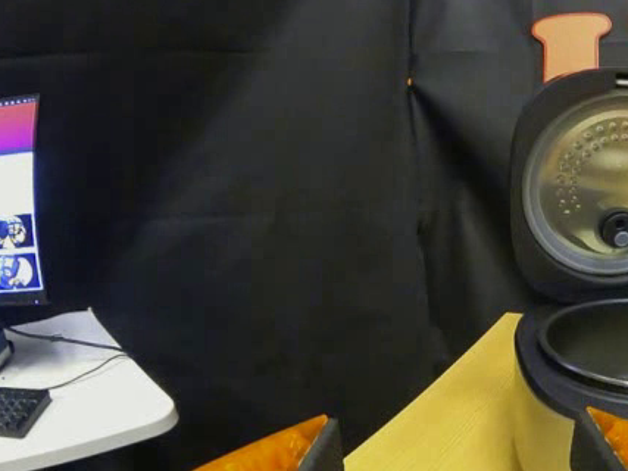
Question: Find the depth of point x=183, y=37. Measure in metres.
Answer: 0.762 m, roughly.

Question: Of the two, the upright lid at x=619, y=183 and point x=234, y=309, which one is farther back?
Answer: Point x=234, y=309, it's more distant.

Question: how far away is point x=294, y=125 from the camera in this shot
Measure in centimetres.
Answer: About 87.2 cm.

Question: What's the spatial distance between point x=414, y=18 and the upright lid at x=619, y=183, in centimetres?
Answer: Best guess: 72.6 cm.

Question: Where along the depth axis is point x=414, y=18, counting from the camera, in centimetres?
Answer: Roughly 89.5 cm.

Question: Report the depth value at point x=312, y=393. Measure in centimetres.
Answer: It's roughly 94.5 cm from the lens.

